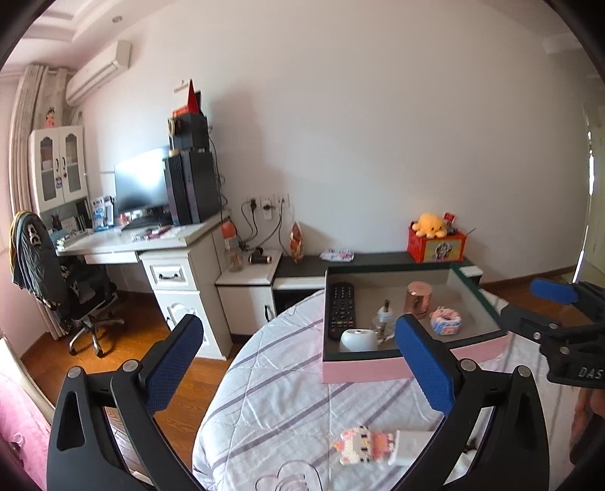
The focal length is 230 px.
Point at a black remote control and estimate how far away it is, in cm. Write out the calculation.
Position in the image: (341, 310)
Endpoints: (329, 311), (355, 311)
Size in pixels = 355 − 329 = 26 px
True size ≈ 4.6 cm
Distance from the camera = focal length × true size / size in pixels = 230 × 4.6 / 26 = 40.7 cm
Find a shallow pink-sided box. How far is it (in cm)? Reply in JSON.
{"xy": [363, 368], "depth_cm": 25.2}
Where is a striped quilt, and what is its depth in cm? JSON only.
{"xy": [272, 397], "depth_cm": 25.0}
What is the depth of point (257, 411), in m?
0.23
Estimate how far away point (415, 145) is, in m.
1.16
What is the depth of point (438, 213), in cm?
128.8
